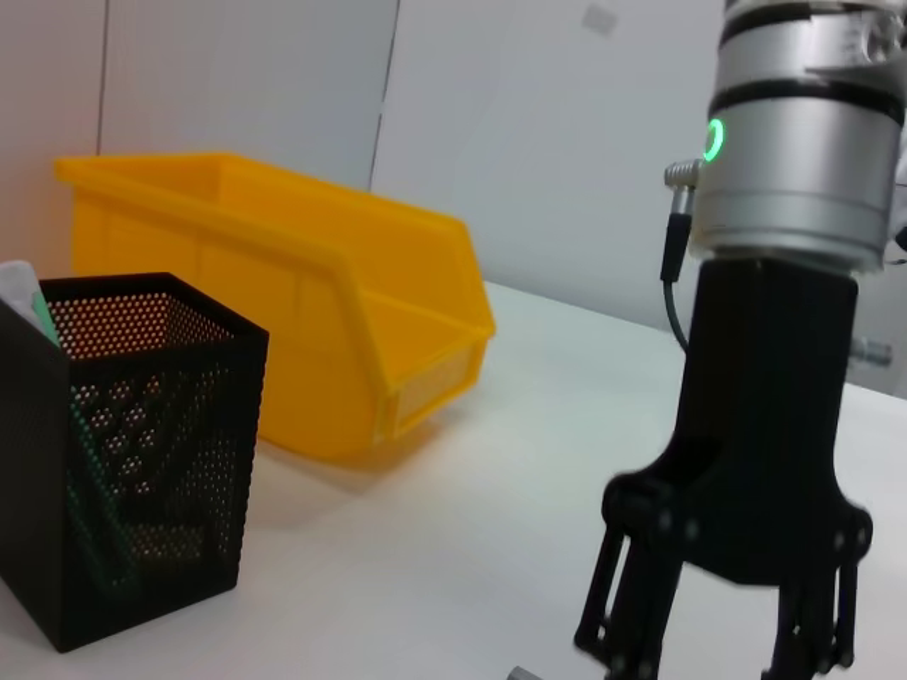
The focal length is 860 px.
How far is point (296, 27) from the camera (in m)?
0.69
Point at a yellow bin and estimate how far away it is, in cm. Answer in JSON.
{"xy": [347, 282], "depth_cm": 40.2}
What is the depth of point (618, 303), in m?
0.88
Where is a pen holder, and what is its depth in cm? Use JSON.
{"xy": [131, 421], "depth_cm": 28.0}
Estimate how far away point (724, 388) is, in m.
0.23
